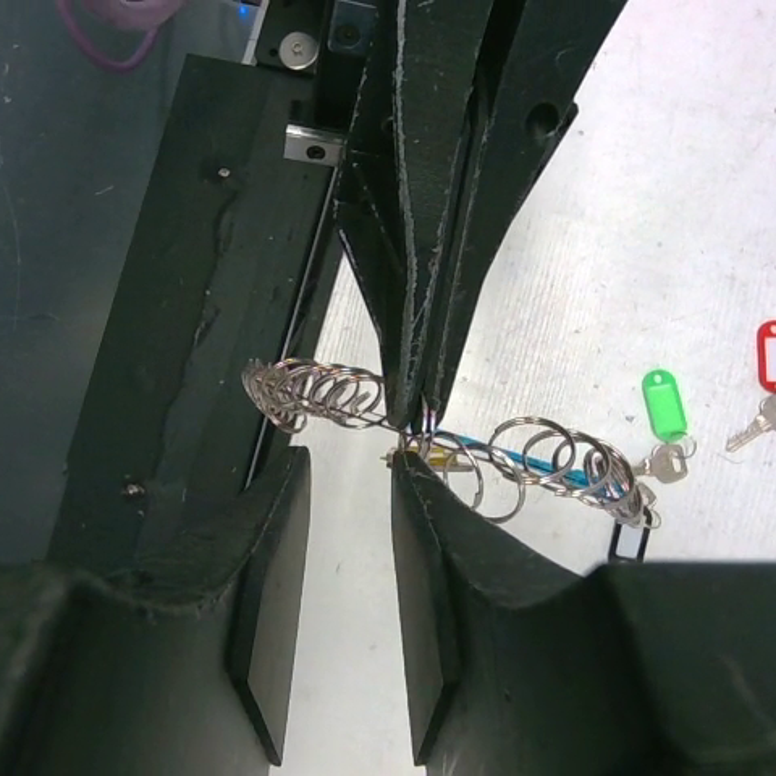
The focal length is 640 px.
**Question:** If they were matching objects, which would take up more pixels in this wrist-camera shot, the green tag located at [662, 395] or the coil located at [295, 403]?
**Answer:** the coil

**Question:** Sweeping across the picture rightward, which of the green tag located at [662, 395] or the coil located at [295, 403] gets touched first?
**Answer:** the coil

**Question:** If this scene were split into depth-ordered layers for compositing, would the layer for the coil located at [295, 403] sit below the layer for the green tag located at [662, 395]?
**Answer:** no

**Question:** To push the coil located at [295, 403] toward the green tag located at [662, 395], which side of the coil located at [295, 403] does my hand go on, left or right, from the camera's view?
**Answer:** left

